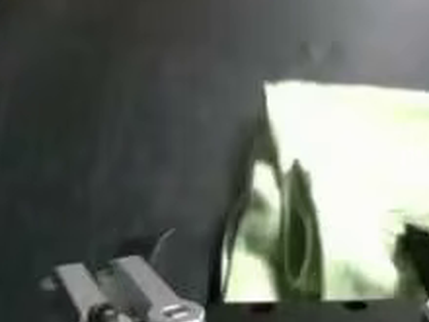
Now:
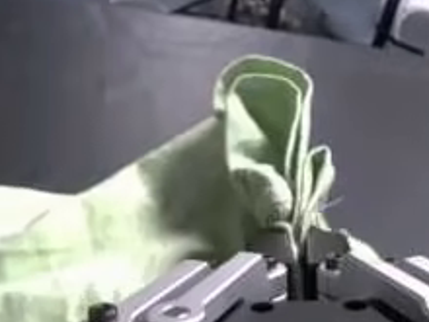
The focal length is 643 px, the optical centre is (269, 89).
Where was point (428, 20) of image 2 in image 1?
out of view
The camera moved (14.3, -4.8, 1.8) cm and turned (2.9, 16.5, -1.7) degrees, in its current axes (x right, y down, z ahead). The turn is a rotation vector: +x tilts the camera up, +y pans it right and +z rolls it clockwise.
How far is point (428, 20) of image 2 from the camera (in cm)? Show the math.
Match in image 1: out of view, so can't triangulate
Depth ≈ 289.5 cm
